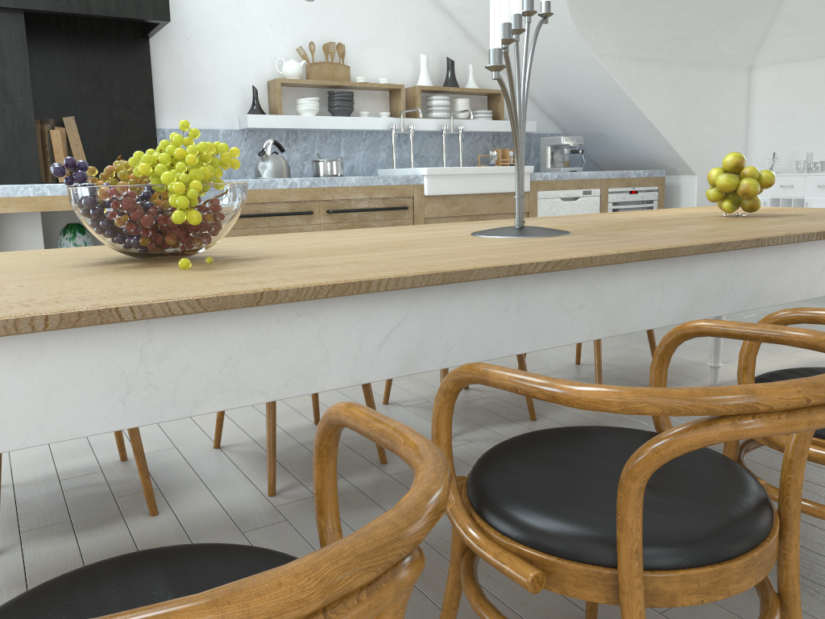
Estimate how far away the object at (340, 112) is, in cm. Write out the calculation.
Endpoints: (328, 110), (353, 109)
Real size ≈ 20.1 cm
Size in the image = sqrt((353 - 328)^2 + (110 - 109)^2) = 25 px
Focal length ≈ 710 px
Depth = focal length * real size / size in the image = 710 * 20.1 / 25 = 570.8 cm
